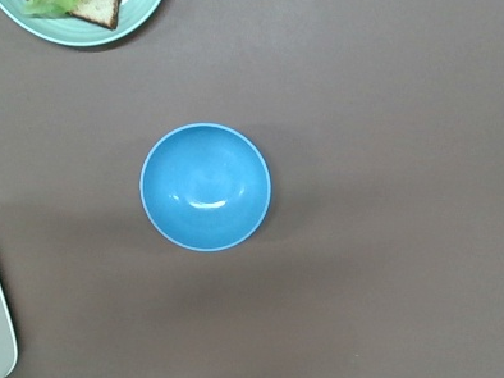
the blue bowl at column 204, row 178, width
Report lengths in meters. A rough figure will do. Just the number.
0.13
Could you estimate how far the blue bowl at column 204, row 178 is from the camera (meters)? A rough figure will do. Just the number.
0.55
